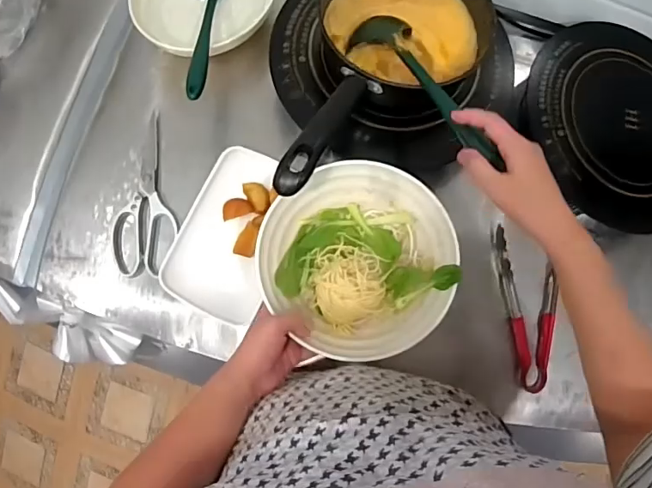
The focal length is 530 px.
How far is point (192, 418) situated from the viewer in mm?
468

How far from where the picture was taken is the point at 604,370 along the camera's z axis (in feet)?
1.309

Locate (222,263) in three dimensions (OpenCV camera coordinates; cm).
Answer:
(-12.9, 2.7, 65.3)

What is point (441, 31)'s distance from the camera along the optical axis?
24.18 inches

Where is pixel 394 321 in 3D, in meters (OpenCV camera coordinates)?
(0.078, 0.092, 0.614)

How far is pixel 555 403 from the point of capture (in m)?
0.664

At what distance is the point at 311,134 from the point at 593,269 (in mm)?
287

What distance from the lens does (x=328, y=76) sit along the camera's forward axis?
64.2cm

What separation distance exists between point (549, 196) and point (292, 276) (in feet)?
1.027

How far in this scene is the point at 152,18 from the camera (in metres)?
0.706

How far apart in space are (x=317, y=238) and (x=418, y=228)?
12.2cm

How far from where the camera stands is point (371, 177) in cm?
62.6

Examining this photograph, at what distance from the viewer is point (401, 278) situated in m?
0.607

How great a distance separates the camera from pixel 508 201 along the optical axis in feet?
1.435

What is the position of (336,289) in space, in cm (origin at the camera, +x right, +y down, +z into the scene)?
(1.1, 4.9, 57.7)
